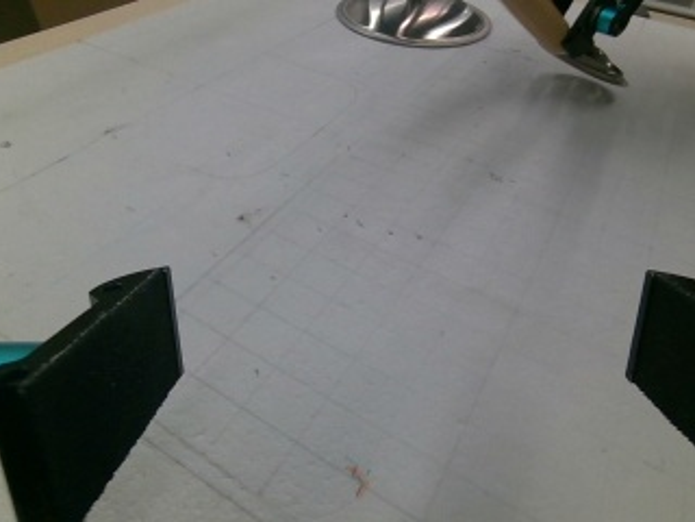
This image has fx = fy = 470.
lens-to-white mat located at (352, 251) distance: 22.3 cm
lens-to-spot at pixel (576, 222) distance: 24.9 cm
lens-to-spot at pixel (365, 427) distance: 16.2 cm
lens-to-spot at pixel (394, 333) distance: 19.1 cm
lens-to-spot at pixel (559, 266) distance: 22.4 cm
